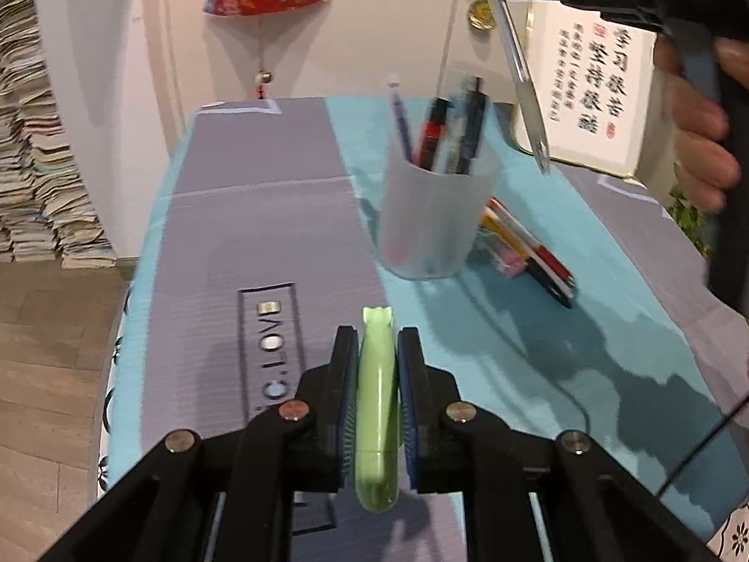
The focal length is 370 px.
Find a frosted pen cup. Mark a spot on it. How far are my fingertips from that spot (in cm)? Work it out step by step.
Where the fingertips would meet: at (382, 342), depth ≈ 13.1 cm
Frosted pen cup: at (429, 211), depth ≈ 22.6 cm
Forward = object depth - fingertip depth = 22.6 - 13.1 = 9.5 cm
Right of the fingertips ≈ 2.9 cm
Down from the fingertips ≈ -5.5 cm
Total distance = sqrt(forward^2 + right^2 + down^2) = sqrt(9.5^2 + 2.9^2 + (-5.5)^2) = 11.4 cm
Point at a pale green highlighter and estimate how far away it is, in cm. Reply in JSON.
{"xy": [378, 403], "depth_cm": 10.7}
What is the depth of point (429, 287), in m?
0.27
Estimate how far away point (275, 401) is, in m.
0.20
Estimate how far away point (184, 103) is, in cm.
62.3
